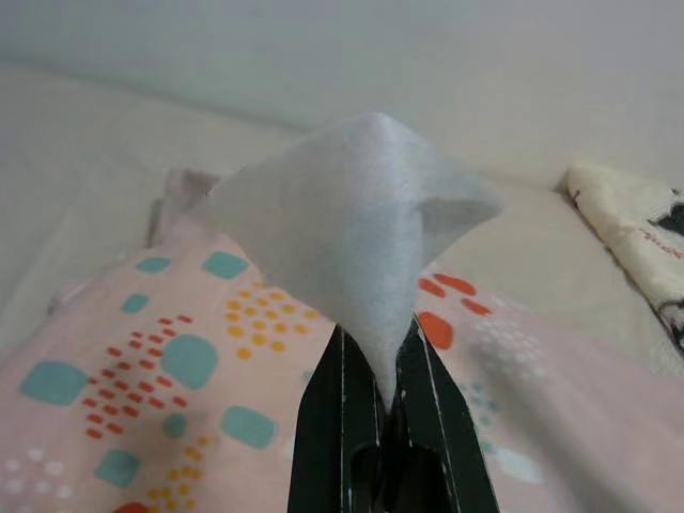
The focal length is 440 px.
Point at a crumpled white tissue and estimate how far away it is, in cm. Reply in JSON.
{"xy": [359, 230], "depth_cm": 7.8}
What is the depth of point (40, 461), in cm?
22.1
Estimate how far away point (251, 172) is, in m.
0.099
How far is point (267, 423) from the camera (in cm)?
23.8
